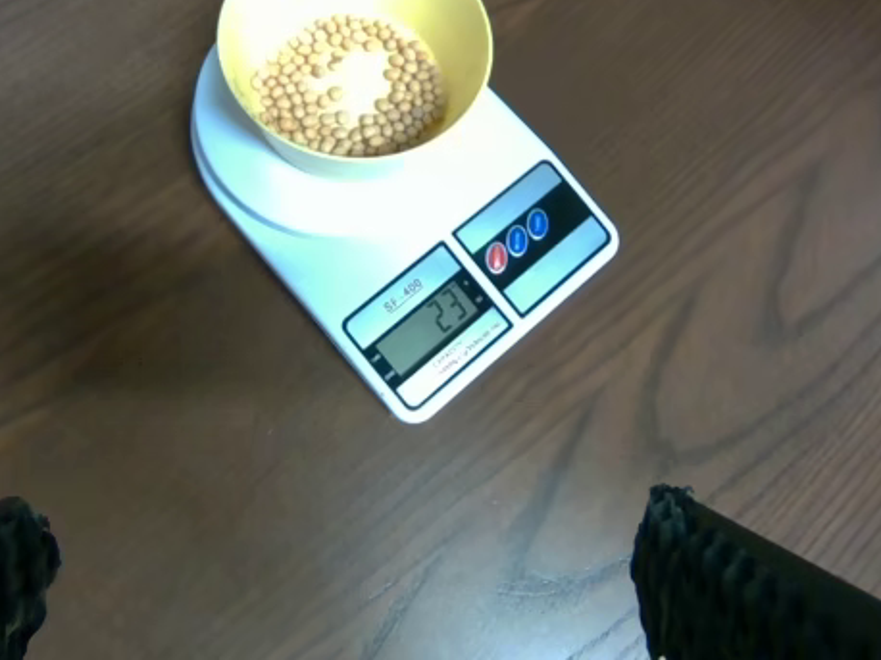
Operator: How far does the TCP still need to travel forward to reach the level of the white scale at (429, 256)? (in metres)
Robot: 0.220 m
Operator: How far are the gripper fingertips from the display at (439, 320)? (in metres)
Robot: 0.217 m
Operator: teleop check: sideways distance from claw to the white scale at (429, 256)? (in metres)
Robot: Right by 0.041 m
